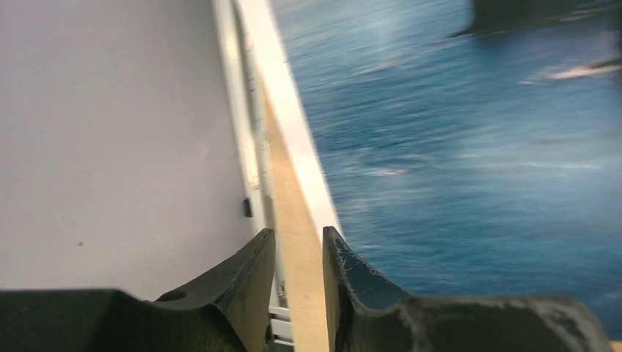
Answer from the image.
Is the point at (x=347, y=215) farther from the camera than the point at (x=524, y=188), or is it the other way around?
point at (x=347, y=215)
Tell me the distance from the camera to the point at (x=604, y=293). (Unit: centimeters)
17.4
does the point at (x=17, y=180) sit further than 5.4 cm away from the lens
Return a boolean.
true
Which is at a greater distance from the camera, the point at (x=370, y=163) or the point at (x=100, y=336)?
point at (x=370, y=163)
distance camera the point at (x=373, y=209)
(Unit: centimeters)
19.1
